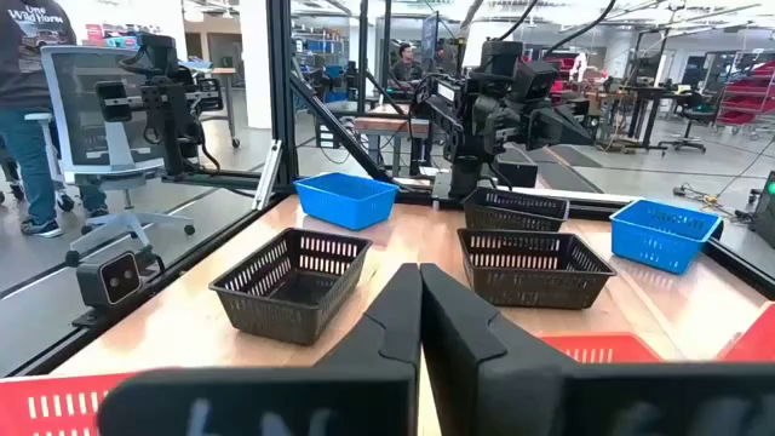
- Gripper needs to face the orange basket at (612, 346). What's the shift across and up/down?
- 17.1 cm right, 15.3 cm down
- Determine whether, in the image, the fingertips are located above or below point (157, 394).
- Above
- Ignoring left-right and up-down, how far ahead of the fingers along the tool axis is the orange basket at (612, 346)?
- 16.3 cm
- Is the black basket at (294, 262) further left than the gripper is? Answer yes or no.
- Yes
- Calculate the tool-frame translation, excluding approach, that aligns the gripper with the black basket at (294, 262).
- 13.2 cm left, 17.7 cm down
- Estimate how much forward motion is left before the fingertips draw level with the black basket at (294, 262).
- 36.1 cm
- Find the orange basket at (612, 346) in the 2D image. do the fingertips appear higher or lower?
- Higher
